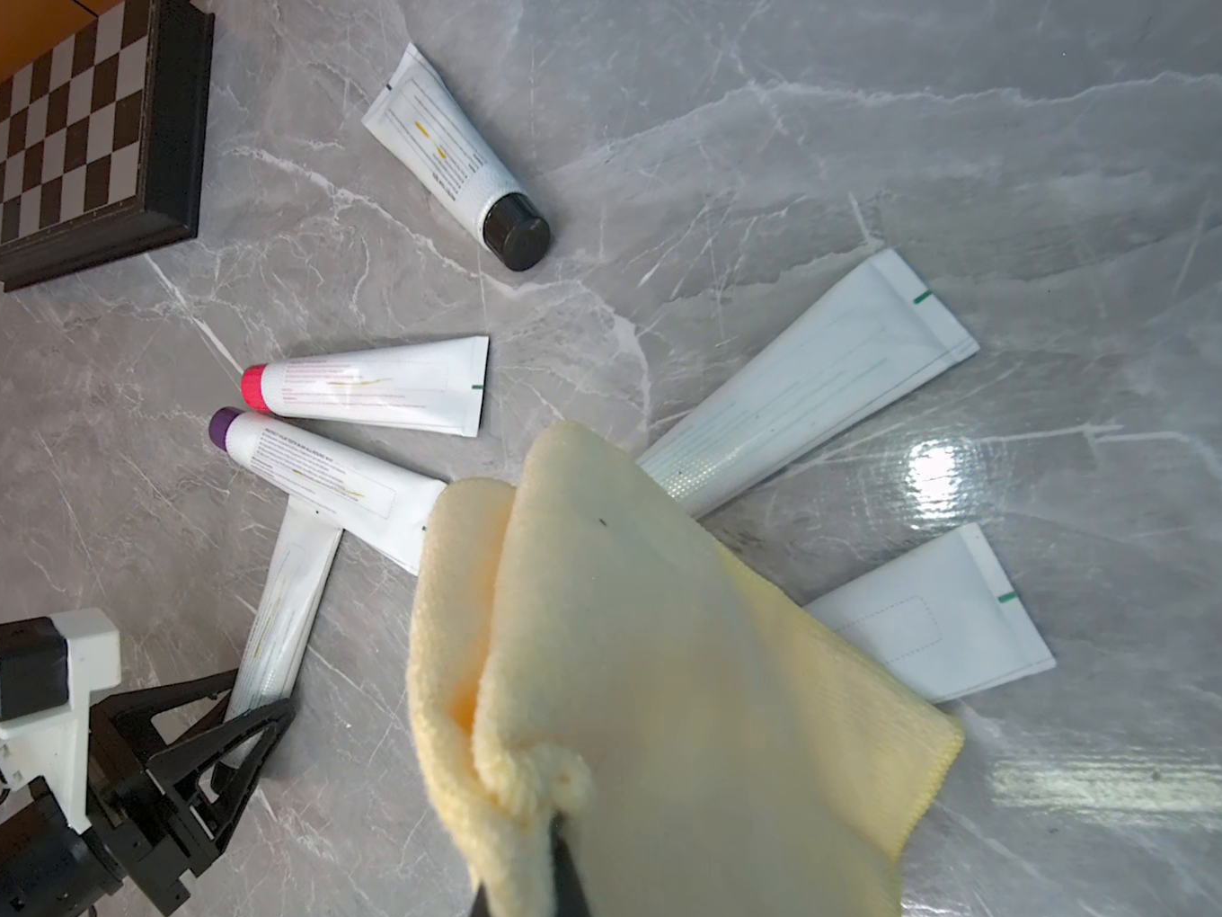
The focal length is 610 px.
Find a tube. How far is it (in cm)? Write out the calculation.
Pixel: (414, 118)
Endpoints: (430, 190), (485, 143)
Size in pixels = sqrt((485 - 430)**2 + (190 - 143)**2) = 72 px
Physical size ~ 3.5 cm
Depth = focal length * physical size / size in pixels = 610 * 3.5 / 72 = 29.7 cm
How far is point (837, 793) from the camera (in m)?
0.18
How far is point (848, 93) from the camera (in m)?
0.24
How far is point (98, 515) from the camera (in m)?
0.50
